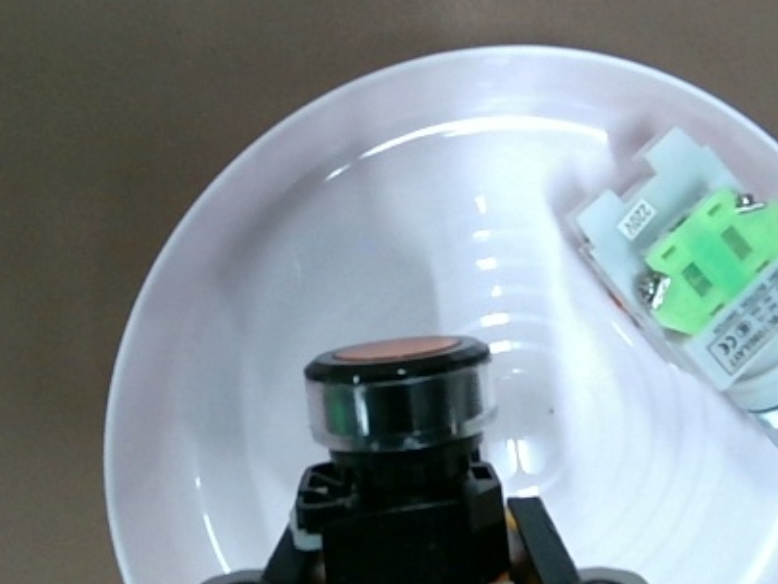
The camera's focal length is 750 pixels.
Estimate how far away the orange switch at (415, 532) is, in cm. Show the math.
True size: about 3.4 cm
Edge pixels: (317, 547), (507, 519)
Apparent size = sqrt((507 - 317)^2 + (547 - 519)^2) = 192 px
Depth = focal length * true size / apparent size = 750 * 3.4 / 192 = 13.3 cm
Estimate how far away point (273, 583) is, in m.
0.122
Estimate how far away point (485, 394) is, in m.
0.137
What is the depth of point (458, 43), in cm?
18.0
